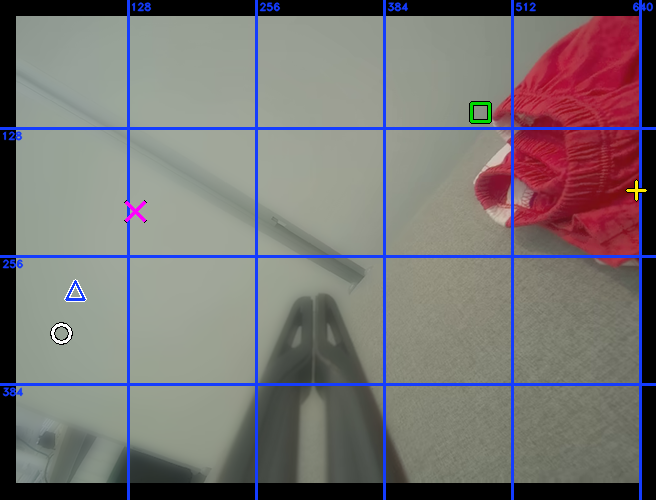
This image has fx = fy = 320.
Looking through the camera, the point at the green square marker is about 67.1 cm away.
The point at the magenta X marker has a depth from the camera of 73.5 cm.
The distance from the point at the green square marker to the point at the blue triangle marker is 106.7 cm.
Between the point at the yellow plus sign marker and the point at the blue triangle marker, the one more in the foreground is the point at the yellow plus sign marker.
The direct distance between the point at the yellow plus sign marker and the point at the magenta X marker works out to 83.7 cm.
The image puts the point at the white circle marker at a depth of 85.9 cm.
